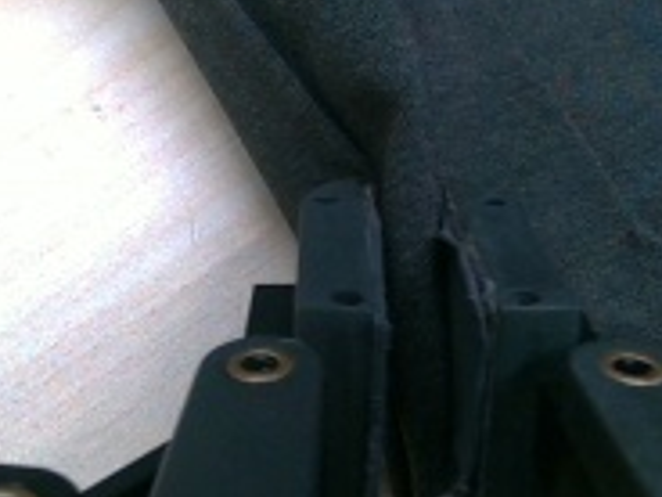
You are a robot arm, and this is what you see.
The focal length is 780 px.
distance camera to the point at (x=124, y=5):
13.8 centimetres
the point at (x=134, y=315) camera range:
11.6 centimetres
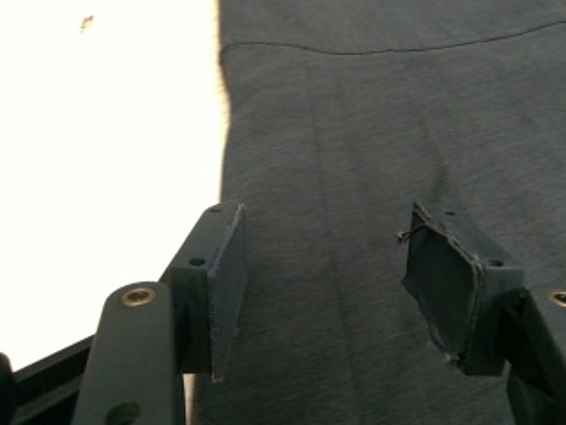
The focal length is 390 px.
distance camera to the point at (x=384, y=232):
14.4 centimetres
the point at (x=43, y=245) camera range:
13.6 centimetres
